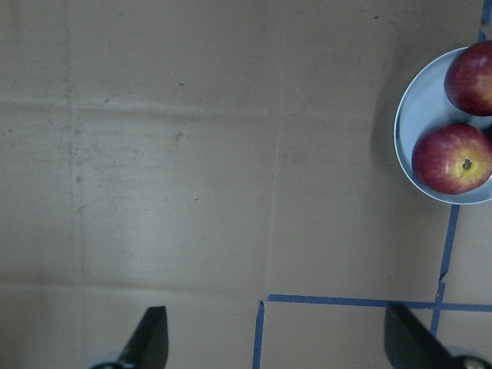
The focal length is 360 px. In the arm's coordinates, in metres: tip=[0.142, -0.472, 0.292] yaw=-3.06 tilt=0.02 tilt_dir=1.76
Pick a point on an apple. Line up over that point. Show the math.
Apple: pixel (451, 155)
Where the gripper would land: (258, 203)
Error right in the image ≈ 0.202 m
Error up in the image ≈ 0.057 m
Image right, in the arm's axes = (cos(yaw), sin(yaw)) = (cos(-3.06), sin(-3.06)) = (-0.997, -0.082)
Image up, in the arm's axes = (-sin(yaw), cos(yaw)) = (0.082, -0.997)
Move = error right * image right + error up * image up = 0.202 * (-0.997, -0.082) + 0.057 * (0.082, -0.997) = (-0.197, -0.073) m
Target = tip + move = (0.142, -0.472) + (-0.197, -0.073) = (-0.055, -0.545) m
Length of the move = sqrt((-0.197)^2 + (-0.073)^2) = 0.210 m
Lined up before the move (within 0.02 m)? 0.210 >= 0.02, so no
